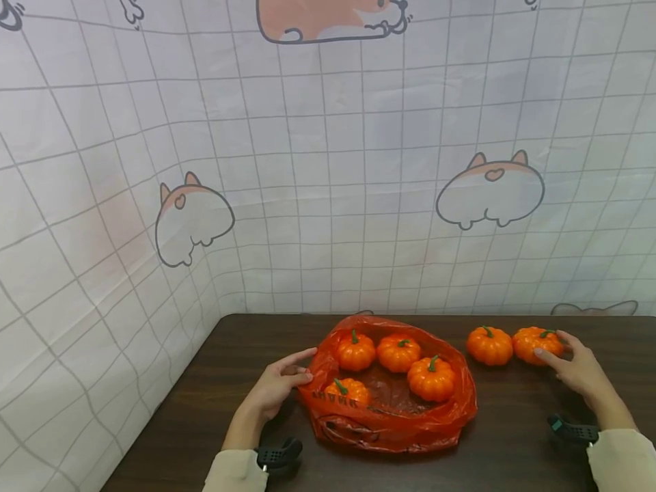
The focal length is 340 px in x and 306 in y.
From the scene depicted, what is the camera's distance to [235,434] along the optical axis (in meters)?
0.482

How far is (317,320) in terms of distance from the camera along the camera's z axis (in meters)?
0.886

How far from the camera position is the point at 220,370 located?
0.696 m

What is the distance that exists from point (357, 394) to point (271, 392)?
0.136 m

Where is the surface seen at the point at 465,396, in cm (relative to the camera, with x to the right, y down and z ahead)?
(21.2, 25.6, 50.8)

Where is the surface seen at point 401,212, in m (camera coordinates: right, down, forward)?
(0.151, -0.075, 0.689)

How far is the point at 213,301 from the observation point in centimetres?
79.4

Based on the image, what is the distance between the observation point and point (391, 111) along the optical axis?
593 mm

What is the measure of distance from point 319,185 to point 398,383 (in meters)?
0.442

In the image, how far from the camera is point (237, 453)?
453 millimetres

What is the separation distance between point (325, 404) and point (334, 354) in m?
0.117

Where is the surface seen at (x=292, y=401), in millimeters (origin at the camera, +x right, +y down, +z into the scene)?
(-63, 307, 610)

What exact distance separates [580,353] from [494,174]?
375mm

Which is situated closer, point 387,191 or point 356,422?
point 356,422

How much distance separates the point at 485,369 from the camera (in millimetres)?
630

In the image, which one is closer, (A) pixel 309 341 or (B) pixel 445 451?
(B) pixel 445 451

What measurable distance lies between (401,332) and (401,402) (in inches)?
5.24

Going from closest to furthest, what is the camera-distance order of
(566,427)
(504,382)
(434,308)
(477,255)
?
1. (566,427)
2. (504,382)
3. (477,255)
4. (434,308)

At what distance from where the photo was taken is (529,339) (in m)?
0.608

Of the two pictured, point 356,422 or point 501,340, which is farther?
point 501,340

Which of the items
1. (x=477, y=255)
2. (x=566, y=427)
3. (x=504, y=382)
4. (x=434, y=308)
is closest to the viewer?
(x=566, y=427)

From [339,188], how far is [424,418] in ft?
1.514

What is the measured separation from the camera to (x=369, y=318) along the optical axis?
0.660 meters
